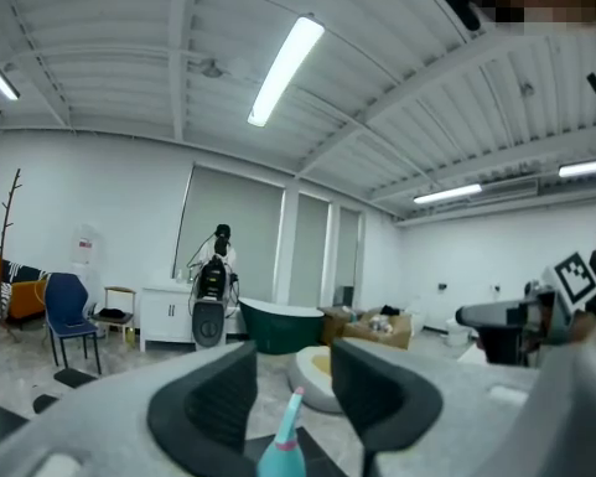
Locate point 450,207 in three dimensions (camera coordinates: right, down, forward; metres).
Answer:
(3.510, -0.743, 3.675)

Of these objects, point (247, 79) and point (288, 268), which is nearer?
point (247, 79)

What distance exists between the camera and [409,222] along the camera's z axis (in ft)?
14.363

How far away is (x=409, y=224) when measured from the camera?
4.559 metres

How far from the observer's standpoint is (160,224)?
248.9 cm

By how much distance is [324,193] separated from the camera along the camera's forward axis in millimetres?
4139

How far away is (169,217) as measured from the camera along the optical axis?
2.583 meters

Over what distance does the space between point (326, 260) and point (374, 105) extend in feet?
9.578

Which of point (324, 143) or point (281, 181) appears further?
point (281, 181)

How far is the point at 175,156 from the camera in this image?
267.5cm

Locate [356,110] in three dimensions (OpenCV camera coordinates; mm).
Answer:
(786, -1699, 2197)

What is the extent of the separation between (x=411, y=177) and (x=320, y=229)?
7.195 feet

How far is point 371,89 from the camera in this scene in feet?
6.051

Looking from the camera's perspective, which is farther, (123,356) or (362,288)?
(362,288)

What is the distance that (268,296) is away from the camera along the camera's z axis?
137.76 inches

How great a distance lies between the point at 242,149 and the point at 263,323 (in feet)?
9.324

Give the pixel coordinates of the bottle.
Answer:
(281, 470)

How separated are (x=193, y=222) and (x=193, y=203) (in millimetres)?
323
